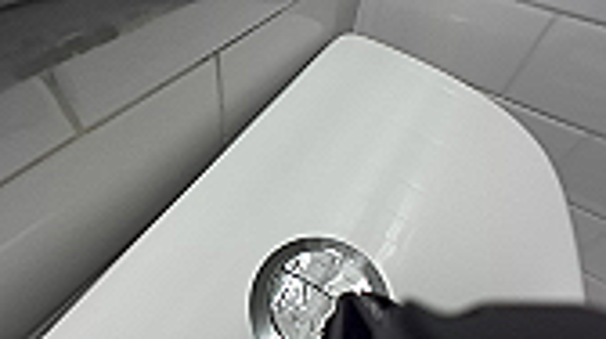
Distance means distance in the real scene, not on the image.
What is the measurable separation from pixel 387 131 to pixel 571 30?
178mm

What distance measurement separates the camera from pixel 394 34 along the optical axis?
33.2 centimetres

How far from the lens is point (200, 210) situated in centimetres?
17.4

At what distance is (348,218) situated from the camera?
177mm

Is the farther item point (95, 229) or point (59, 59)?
point (95, 229)

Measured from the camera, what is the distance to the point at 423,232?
0.570 ft

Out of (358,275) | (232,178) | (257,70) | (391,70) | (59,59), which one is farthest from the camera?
(391,70)

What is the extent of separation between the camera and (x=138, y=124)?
15.6 centimetres

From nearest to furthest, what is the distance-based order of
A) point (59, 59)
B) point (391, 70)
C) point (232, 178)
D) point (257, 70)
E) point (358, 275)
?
point (59, 59), point (358, 275), point (232, 178), point (257, 70), point (391, 70)

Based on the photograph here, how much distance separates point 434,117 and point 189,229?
0.607ft

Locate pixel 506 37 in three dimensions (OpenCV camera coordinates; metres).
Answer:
(0.182, -0.123, 0.281)

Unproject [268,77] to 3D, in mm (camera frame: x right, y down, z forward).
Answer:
(-22, -76, 242)

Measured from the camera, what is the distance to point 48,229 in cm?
14.0

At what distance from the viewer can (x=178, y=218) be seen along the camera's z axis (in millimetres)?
170

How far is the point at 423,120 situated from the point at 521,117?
5.84 inches

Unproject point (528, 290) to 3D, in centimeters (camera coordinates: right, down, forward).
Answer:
(11.2, 5.4, 15.6)

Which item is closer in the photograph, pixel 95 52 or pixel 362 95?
pixel 95 52

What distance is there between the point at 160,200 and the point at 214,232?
53 mm

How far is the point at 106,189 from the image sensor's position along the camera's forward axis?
15.7cm

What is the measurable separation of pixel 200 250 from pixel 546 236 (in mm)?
186

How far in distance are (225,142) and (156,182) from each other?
60mm

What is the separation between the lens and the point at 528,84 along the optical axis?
11.53 inches

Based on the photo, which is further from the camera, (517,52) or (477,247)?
(517,52)
